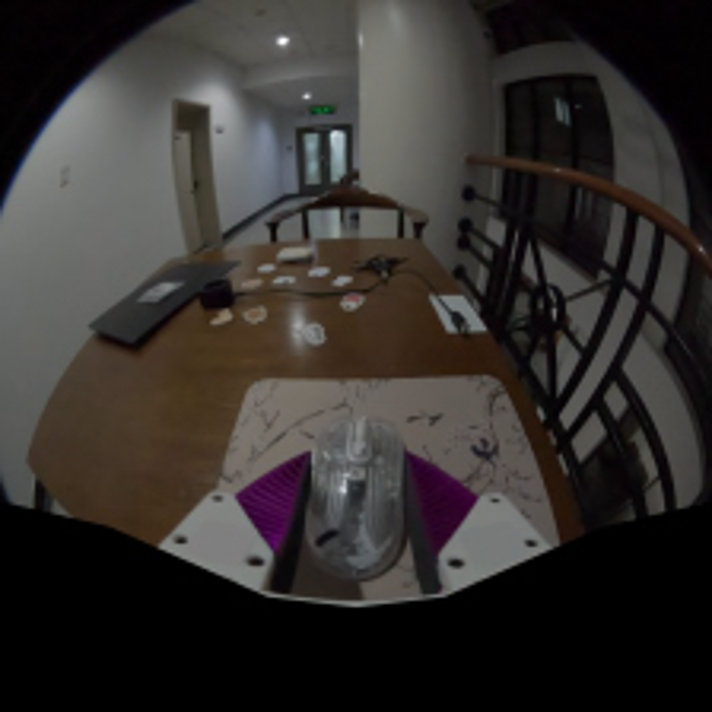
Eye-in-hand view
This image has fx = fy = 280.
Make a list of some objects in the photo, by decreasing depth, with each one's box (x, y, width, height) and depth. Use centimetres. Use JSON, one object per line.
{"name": "wooden chair", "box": [264, 184, 165, 58], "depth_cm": 119.0}
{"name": "small sticker", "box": [137, 283, 47, 19], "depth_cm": 44.9}
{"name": "small sticker", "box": [340, 292, 26, 20], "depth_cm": 40.7}
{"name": "white notepad", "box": [429, 296, 57, 38], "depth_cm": 40.4}
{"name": "black laptop", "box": [89, 261, 149, 85], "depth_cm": 38.8}
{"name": "small sticker", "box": [210, 308, 22, 19], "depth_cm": 38.2}
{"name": "small sticker", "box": [242, 305, 25, 19], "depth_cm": 37.9}
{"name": "black cable", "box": [394, 270, 76, 67], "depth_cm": 34.8}
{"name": "small sticker", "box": [296, 324, 31, 22], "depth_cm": 34.5}
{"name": "beige mouse pad", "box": [219, 375, 340, 223], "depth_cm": 22.8}

